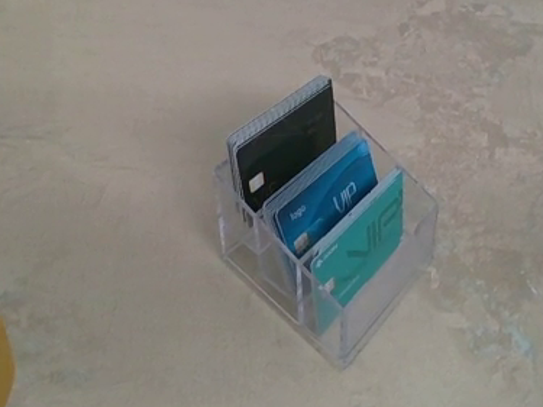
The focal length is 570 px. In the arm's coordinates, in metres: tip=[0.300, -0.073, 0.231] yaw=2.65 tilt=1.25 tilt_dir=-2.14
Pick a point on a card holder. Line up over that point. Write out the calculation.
Card holder: pixel (336, 329)
Where the gripper would land: below the image
Error right in the image: about 0.073 m
Error up in the image: about 0.094 m
Image right, in the arm's axes = (cos(yaw), sin(yaw)) = (cos(2.65), sin(2.65)) = (-0.882, 0.472)
Image up, in the arm's axes = (-sin(yaw), cos(yaw)) = (-0.472, -0.882)
Move = error right * image right + error up * image up = 0.073 * (-0.882, 0.472) + 0.094 * (-0.472, -0.882) = (-0.109, -0.048) m
New position = tip + move = (0.300, -0.073) + (-0.109, -0.048) = (0.191, -0.121) m
Distance to move = sqrt((-0.109)^2 + (-0.048)^2) = 0.119 m
Lined up before the move (within 0.02 m)? 0.119 >= 0.02, so no
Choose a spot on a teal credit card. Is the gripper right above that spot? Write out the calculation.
Teal credit card: pixel (359, 244)
Where the gripper would land: below the image
Error right in the image: about 0.086 m
Error up in the image: about 0.139 m
Image right, in the arm's axes = (cos(yaw), sin(yaw)) = (cos(2.65), sin(2.65)) = (-0.882, 0.472)
Image up, in the arm's axes = (-sin(yaw), cos(yaw)) = (-0.472, -0.882)
Move = error right * image right + error up * image up = 0.086 * (-0.882, 0.472) + 0.139 * (-0.472, -0.882) = (-0.141, -0.082) m
New position = tip + move = (0.300, -0.073) + (-0.141, -0.082) = (0.159, -0.155) m
Distance to move = sqrt((-0.141)^2 + (-0.082)^2) = 0.163 m
Lined up (within 0.02 m)? 0.163 >= 0.02, so no
